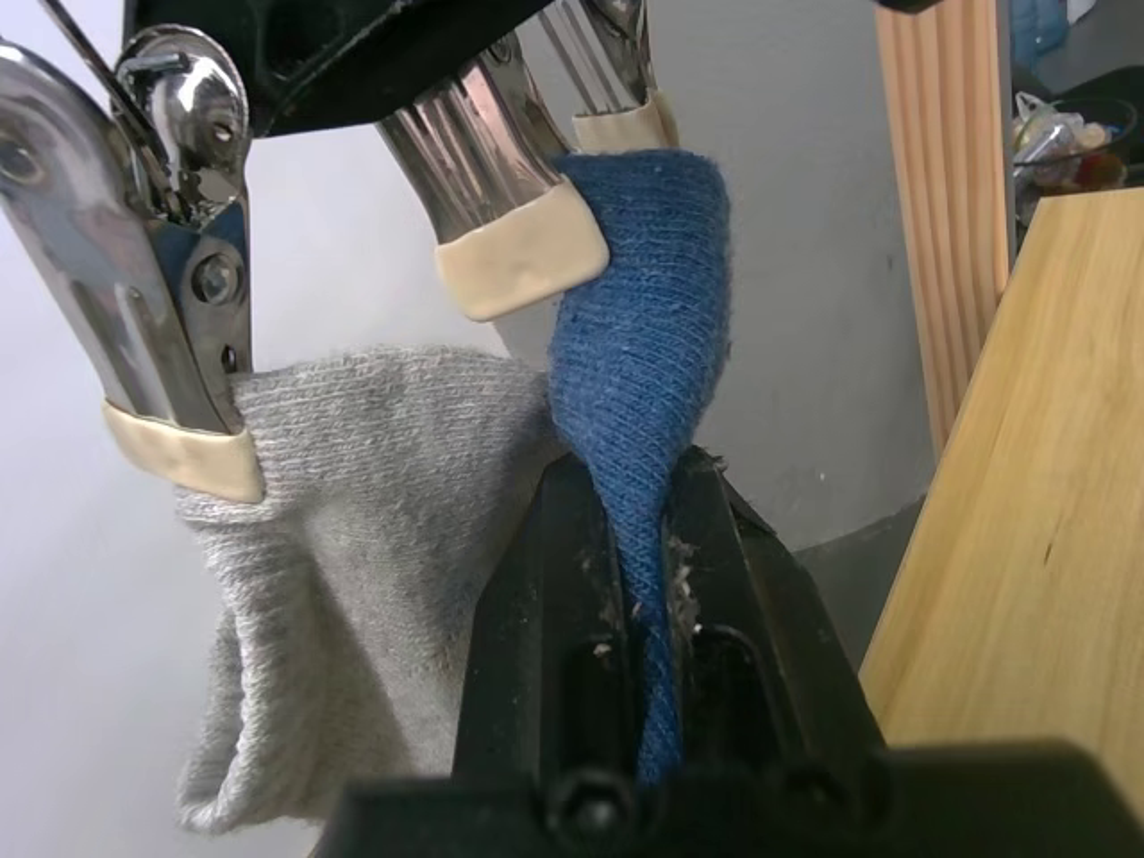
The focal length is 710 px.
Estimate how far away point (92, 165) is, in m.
0.067
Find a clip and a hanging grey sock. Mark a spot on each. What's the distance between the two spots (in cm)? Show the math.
Clip: pixel (510, 252), depth ≈ 8.0 cm
Hanging grey sock: pixel (340, 535), depth ≈ 8.2 cm
Gap across the image ≈ 3.8 cm
Depth gap = 8.2 − 8.0 = 0.2 cm
Total distance = √(gap across the image² + depth gap²) = √(3.8² + 0.2²) = 3.8 cm
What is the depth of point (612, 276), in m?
0.078
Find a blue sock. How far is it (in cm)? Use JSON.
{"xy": [649, 302], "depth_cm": 7.8}
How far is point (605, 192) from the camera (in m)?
0.078
